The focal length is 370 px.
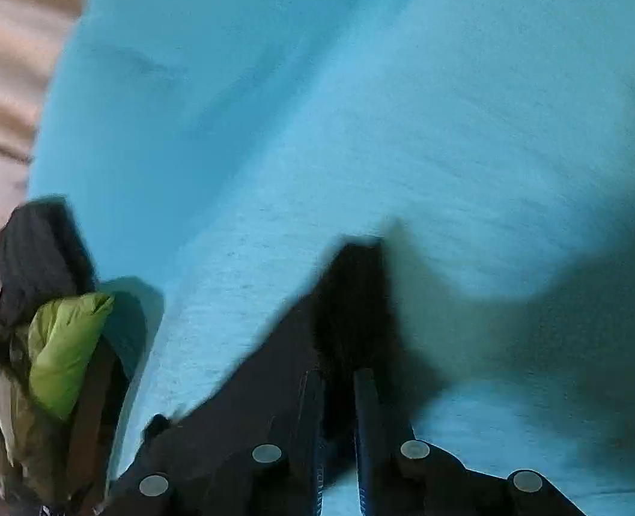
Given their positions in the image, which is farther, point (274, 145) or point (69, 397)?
point (69, 397)

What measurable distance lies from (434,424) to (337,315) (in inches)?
2.79

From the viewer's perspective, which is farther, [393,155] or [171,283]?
[171,283]

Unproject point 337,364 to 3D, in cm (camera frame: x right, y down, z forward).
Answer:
(0.8, 4.5, 15.2)

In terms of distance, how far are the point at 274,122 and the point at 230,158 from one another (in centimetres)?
9.8

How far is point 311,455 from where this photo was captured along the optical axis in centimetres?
8.0

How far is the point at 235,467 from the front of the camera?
0.072 meters

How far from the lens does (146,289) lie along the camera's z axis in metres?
0.792

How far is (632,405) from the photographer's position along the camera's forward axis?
65 mm

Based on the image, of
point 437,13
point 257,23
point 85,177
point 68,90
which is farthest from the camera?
point 85,177

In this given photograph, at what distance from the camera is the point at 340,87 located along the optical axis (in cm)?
39.3

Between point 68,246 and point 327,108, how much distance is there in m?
0.679

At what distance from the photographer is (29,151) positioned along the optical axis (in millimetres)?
807

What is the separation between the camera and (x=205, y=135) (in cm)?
56.3

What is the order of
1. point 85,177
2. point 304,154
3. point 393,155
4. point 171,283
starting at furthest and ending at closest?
point 171,283 → point 85,177 → point 304,154 → point 393,155

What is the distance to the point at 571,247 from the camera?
0.331 ft

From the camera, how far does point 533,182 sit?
0.407ft

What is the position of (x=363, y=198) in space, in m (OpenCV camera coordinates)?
(0.029, -0.038, 0.232)

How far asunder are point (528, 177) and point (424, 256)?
0.192 ft

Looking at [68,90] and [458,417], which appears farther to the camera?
[68,90]

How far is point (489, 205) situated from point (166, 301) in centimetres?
78.1

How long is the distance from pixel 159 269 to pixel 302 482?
2.482ft

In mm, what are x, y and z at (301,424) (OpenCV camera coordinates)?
(-5, 45, 93)
